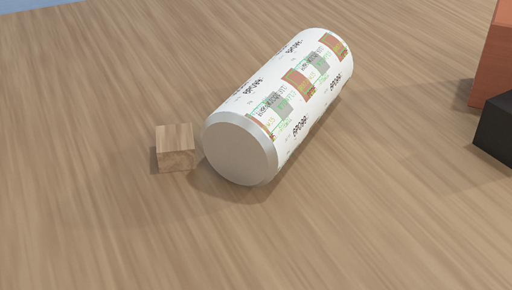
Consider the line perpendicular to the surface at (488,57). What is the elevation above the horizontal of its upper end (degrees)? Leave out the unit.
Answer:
0
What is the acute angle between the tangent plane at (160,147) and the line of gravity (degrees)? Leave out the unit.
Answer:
90
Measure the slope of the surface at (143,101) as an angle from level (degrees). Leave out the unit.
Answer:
0
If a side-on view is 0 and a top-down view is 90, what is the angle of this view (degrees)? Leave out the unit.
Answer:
38
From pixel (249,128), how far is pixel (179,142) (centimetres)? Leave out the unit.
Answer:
6.2
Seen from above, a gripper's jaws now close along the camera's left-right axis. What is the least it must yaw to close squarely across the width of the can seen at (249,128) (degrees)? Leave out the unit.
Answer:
29
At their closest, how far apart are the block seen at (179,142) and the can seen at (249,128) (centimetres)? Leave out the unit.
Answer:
0.7
